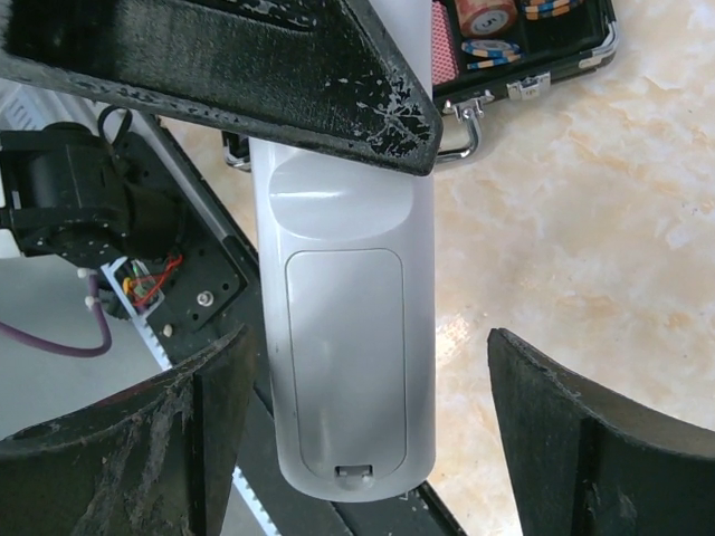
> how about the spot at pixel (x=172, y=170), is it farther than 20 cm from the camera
yes
